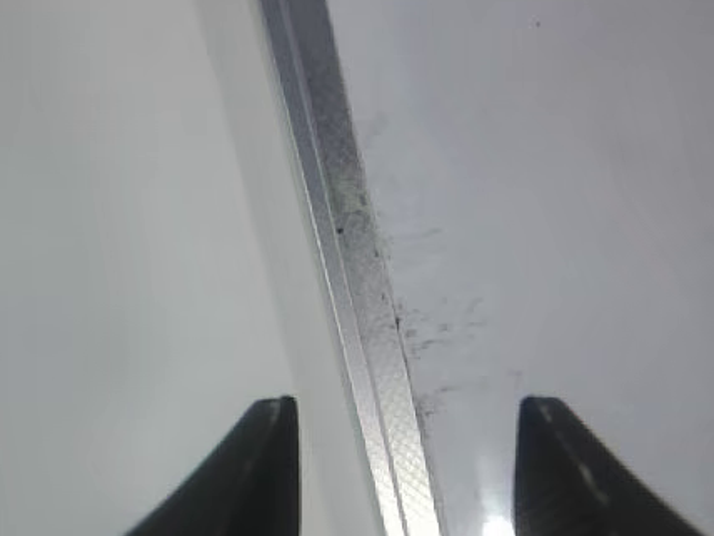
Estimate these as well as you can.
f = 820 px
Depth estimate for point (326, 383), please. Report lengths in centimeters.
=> Roughly 24.7 cm.
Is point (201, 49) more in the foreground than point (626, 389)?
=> yes
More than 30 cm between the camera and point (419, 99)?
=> no
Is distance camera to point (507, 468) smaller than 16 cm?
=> no
